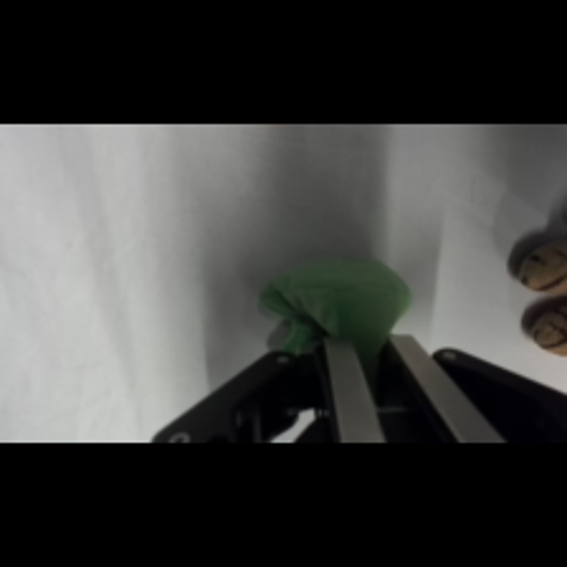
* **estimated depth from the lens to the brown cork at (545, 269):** 15.7 cm
